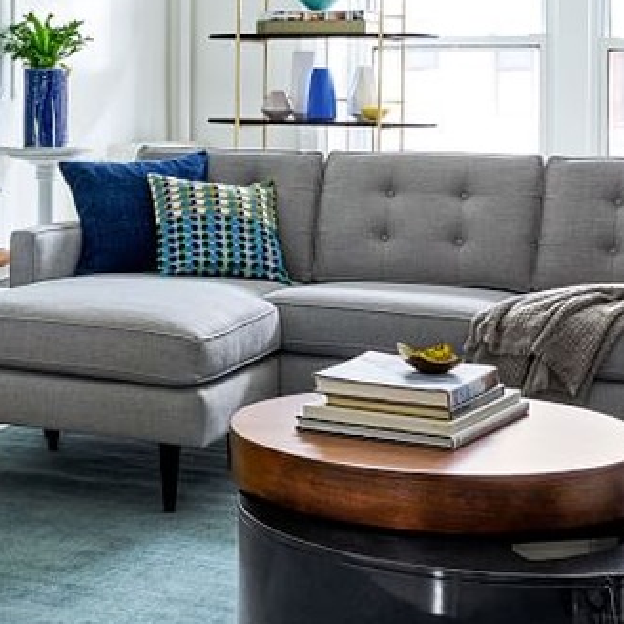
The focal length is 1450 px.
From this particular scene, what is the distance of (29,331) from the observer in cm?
359

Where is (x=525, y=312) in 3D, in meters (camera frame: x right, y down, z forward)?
(0.53, 0.00, 3.69)

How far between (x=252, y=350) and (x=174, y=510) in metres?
0.46

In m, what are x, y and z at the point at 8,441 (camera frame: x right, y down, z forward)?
(-0.86, 0.36, 4.17)

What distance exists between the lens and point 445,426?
248cm

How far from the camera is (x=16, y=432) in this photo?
428 cm

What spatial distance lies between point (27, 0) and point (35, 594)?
284 centimetres

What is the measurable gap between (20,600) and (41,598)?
4 centimetres

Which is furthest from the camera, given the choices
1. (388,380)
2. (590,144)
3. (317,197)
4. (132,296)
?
(590,144)

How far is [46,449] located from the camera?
4055 millimetres

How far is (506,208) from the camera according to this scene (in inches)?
168

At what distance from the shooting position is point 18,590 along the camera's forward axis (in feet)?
9.64

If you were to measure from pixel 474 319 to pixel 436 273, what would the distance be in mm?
569

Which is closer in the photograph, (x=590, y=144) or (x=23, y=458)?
(x=23, y=458)

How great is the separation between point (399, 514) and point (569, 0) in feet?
13.7

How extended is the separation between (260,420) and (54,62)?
2534mm

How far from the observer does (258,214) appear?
4341 millimetres

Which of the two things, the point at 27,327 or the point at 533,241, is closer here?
the point at 27,327

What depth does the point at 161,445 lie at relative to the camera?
350cm

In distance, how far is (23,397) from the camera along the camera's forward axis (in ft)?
11.8

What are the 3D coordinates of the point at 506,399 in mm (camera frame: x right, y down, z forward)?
(350, 155, 2672)

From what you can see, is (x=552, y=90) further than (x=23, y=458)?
Yes

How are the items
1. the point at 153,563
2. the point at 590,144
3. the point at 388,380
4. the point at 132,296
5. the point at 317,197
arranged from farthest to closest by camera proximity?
1. the point at 590,144
2. the point at 317,197
3. the point at 132,296
4. the point at 153,563
5. the point at 388,380
